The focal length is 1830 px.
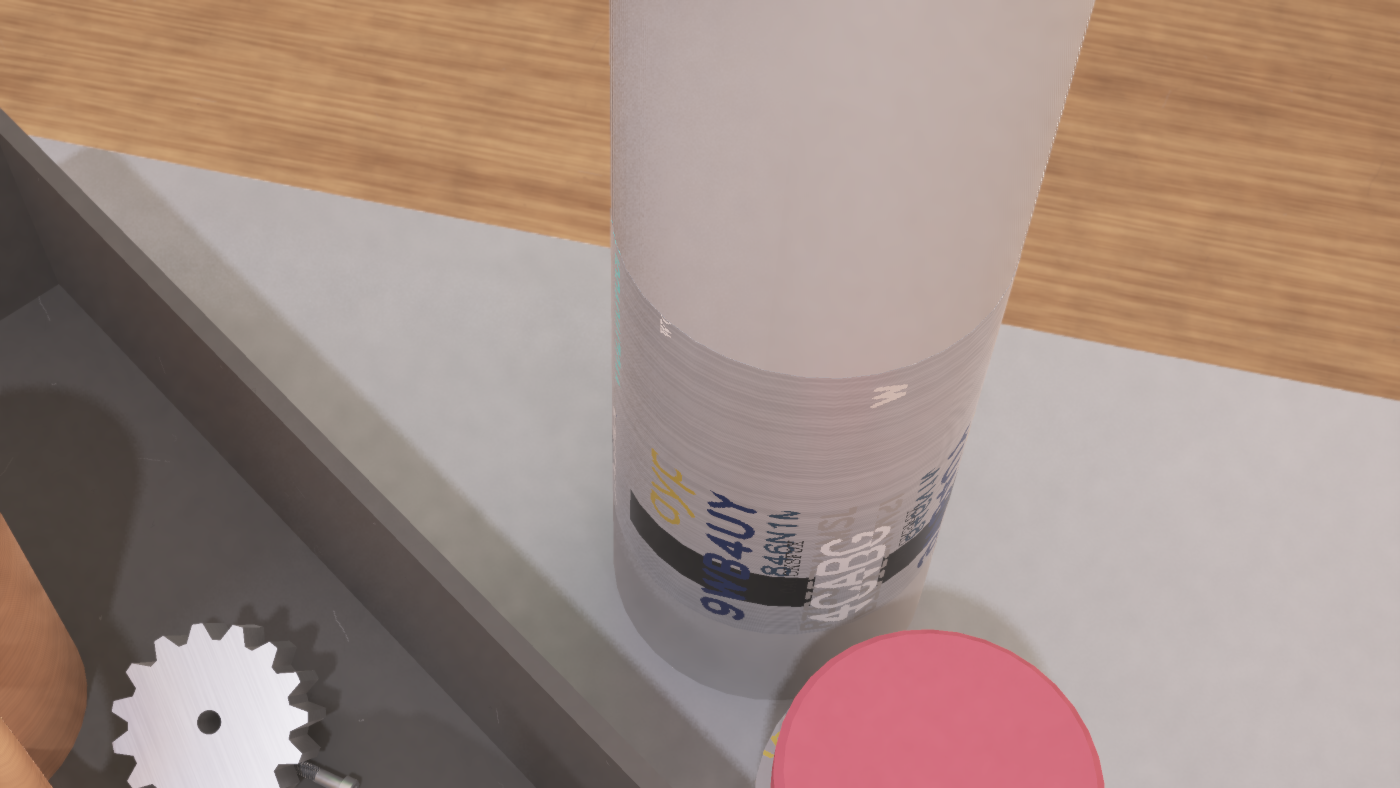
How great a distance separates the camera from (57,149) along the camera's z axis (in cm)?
59.3

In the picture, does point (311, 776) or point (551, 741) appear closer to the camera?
point (551, 741)

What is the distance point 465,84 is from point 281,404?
1349 millimetres

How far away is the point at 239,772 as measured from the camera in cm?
44.9

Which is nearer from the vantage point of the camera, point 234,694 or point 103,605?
point 234,694

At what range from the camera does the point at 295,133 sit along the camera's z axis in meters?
1.72

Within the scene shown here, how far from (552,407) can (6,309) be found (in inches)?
6.58

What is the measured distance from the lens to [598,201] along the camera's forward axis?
168.8cm

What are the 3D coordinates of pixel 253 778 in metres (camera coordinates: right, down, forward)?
(-0.109, 0.094, 0.449)

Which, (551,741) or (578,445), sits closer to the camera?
(551,741)

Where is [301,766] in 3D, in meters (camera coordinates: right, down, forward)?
(-0.103, 0.096, 0.472)

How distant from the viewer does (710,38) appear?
30.4cm

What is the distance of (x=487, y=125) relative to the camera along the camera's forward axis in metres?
1.74

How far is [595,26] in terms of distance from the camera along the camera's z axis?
1.81 m

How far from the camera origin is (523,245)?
57.8 cm

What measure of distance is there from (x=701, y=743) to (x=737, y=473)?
4.50 inches

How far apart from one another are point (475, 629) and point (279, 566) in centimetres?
10.4
